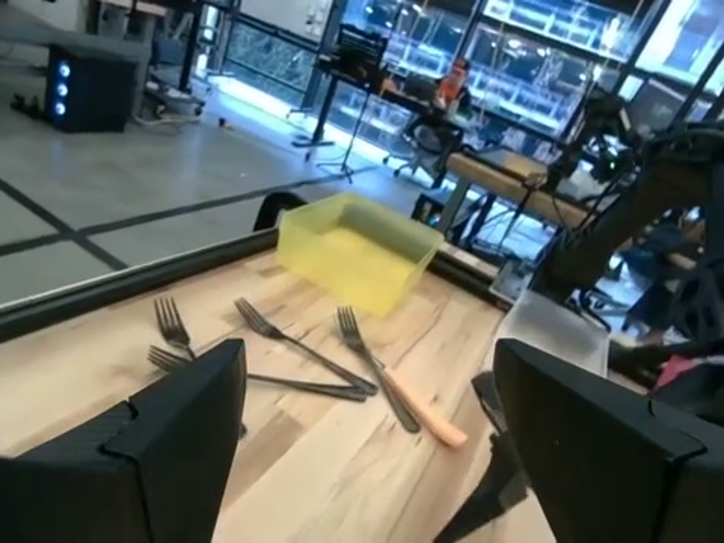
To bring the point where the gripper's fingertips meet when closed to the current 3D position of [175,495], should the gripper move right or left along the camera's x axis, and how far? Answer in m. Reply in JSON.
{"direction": "left", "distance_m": 0.029}

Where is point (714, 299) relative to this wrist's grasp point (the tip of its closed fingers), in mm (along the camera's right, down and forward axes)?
(209, -3, 197)

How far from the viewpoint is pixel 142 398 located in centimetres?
7.3

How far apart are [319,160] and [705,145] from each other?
159.01 inches

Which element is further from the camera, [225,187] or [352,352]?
[225,187]

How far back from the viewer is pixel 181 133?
3671mm

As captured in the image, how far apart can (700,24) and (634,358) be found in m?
4.34

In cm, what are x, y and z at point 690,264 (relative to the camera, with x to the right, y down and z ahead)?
(137.9, -2.8, 215.3)

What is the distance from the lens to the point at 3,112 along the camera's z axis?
283.3cm

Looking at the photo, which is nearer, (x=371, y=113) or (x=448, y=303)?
(x=448, y=303)

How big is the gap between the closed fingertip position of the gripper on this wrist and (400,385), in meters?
0.41

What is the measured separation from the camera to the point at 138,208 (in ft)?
7.89

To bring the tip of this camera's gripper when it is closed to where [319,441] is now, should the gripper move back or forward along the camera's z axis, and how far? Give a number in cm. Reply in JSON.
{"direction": "forward", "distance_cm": 29.7}

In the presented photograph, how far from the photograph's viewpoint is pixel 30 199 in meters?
2.10

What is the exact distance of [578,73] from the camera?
4.17 m

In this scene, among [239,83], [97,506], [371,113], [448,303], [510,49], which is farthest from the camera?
[239,83]

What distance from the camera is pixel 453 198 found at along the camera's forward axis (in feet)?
7.04

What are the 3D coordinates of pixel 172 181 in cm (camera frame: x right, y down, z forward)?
(-114.3, -54.1, 286.6)

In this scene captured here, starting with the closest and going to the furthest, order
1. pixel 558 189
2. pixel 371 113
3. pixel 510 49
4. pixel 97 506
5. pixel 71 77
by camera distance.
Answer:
pixel 97 506, pixel 558 189, pixel 71 77, pixel 510 49, pixel 371 113

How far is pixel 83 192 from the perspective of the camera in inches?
92.48

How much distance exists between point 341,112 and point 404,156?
2.528 feet

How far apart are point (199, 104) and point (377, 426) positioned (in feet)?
13.79

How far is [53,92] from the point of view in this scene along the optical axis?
9.298 feet

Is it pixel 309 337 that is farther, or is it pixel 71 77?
pixel 71 77

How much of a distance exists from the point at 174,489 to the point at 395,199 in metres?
4.05

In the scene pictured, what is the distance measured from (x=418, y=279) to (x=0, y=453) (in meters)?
0.58

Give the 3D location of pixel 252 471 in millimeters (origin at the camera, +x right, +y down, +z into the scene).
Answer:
(-82, 149, 356)
